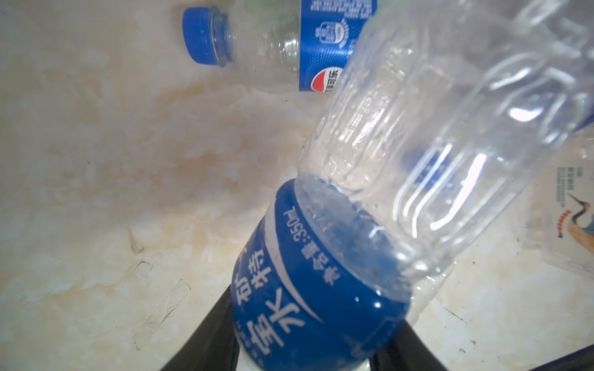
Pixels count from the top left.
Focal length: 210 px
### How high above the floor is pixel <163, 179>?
0.0 centimeters

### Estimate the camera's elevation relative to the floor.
17.5 centimeters

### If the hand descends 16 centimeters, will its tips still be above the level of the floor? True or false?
false

